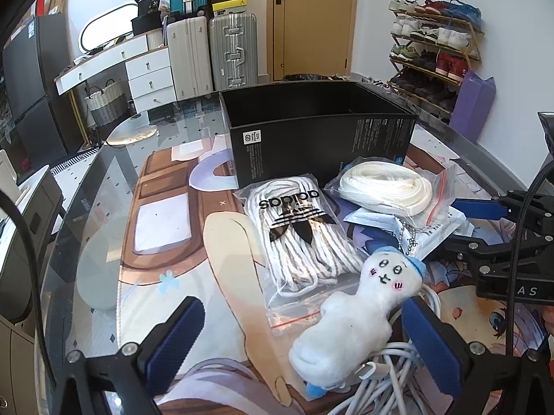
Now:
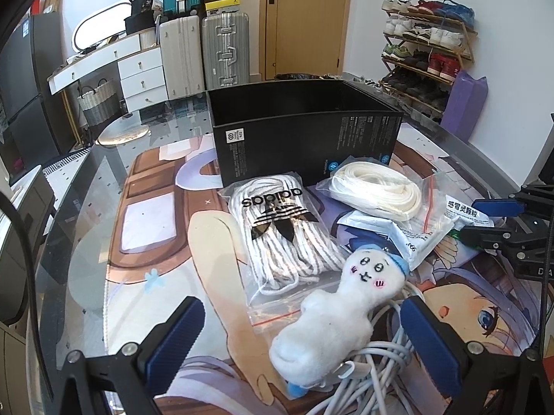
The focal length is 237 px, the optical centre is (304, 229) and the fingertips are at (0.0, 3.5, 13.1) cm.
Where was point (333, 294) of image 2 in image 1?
[353, 296]
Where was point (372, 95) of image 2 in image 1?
[384, 96]
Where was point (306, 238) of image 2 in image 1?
[325, 240]
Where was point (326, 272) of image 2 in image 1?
[344, 274]
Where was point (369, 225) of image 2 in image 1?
[373, 222]
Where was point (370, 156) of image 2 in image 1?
[383, 157]
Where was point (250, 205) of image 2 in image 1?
[267, 207]
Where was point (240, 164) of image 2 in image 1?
[257, 166]
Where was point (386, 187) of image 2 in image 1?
[394, 182]
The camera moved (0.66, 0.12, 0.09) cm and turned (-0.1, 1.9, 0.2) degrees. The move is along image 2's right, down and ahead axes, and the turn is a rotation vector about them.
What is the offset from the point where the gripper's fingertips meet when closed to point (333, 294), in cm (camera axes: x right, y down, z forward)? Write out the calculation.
In image 1: (353, 296)
Lens distortion: too large to triangulate
Estimated depth: about 11.6 cm
Right of the camera = (x - centre x) * depth / focal length = (333 - 304) * 11.6 / 237 = 1.4 cm
Down from the camera = (y - centre y) * depth / focal length = (294 - 229) * 11.6 / 237 = 3.2 cm
From the fingertips = (right, down, depth) - fingertips = (1.4, 3.2, 11.6) - (0.0, 3.5, 13.1) = (1.4, -0.3, -1.5) cm
Is that point where the fingertips would close? yes
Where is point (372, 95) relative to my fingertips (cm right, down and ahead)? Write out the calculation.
In image 1: (384, 96)
Lens distortion: too large to triangulate
Estimated depth: about 22.7 cm
Right of the camera: about 7.7 cm
Down from the camera: about -15.0 cm
From the fingertips = (right, down, depth) - fingertips = (7.7, -15.0, 22.7) - (0.0, 3.5, 13.1) = (7.7, -18.5, 9.6) cm
Is that point where the fingertips would close? no
